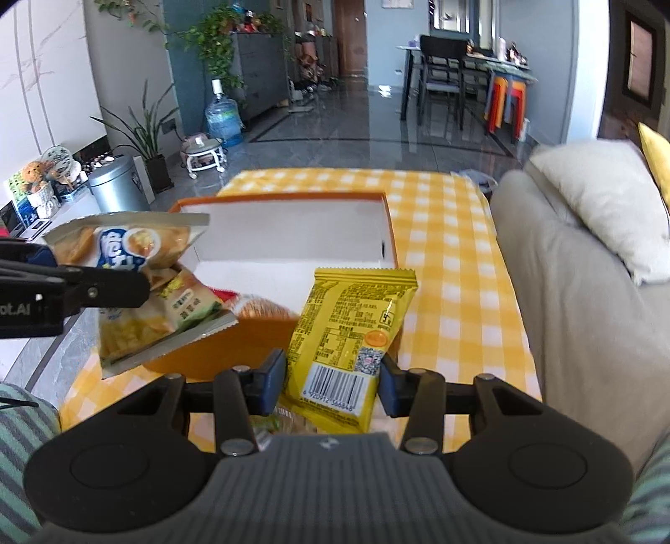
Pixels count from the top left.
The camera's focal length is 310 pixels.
Taking depth into account, the point at (236, 56) and the point at (86, 147) are 1.52 m apart.
The picture puts the point at (447, 31) at a depth of 3.32 m.
A straight line from the point at (521, 329) to the point at (447, 31) would be 5.07 m long.
In the real scene, the point at (417, 241) and the point at (498, 89) are separated by 2.40 m, point to point.
From the camera's viewpoint, the farther of the point at (521, 329) and the point at (105, 180) is the point at (105, 180).
The distance between the camera and the point at (86, 147) comes out to 1.22 m.
